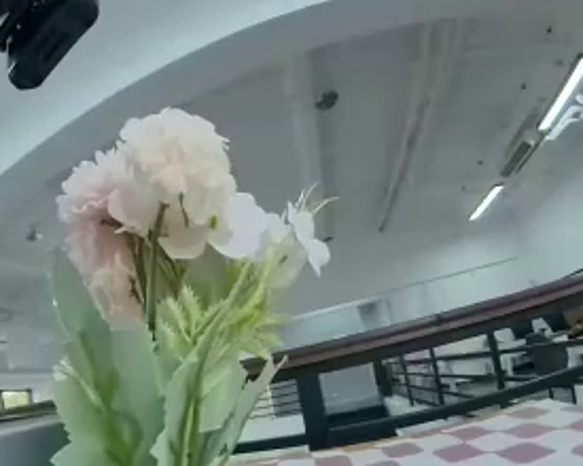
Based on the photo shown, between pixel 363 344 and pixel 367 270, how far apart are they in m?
7.090

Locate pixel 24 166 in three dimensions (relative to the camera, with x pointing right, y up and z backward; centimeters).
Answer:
(-139.2, 47.8, -140.1)

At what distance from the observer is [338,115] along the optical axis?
4.196 metres

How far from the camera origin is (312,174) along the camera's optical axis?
5153 millimetres

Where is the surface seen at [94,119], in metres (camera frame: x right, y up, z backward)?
(-0.908, 0.623, -1.414)

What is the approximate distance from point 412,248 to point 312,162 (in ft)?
13.170

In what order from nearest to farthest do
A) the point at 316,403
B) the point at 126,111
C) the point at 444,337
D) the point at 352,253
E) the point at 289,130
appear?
the point at 316,403
the point at 444,337
the point at 126,111
the point at 289,130
the point at 352,253

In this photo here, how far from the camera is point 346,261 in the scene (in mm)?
7735

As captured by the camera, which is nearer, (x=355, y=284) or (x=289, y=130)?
(x=289, y=130)

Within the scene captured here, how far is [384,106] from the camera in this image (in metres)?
4.296

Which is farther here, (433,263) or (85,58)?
(433,263)

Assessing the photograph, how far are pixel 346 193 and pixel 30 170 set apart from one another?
16.918 ft

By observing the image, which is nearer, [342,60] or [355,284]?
[342,60]

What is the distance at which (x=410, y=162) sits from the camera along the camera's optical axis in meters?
5.588

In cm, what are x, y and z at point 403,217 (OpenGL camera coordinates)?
(244.7, 40.0, -747.3)

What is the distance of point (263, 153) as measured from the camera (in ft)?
14.328

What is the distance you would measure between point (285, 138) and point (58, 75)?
2903 millimetres

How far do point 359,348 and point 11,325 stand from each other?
24.818 feet

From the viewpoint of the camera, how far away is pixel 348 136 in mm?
4667

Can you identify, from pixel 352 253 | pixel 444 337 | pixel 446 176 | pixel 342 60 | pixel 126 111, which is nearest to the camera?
pixel 444 337

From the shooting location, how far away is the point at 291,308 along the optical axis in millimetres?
7352

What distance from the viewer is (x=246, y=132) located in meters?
3.913

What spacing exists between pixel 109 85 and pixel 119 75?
73 millimetres
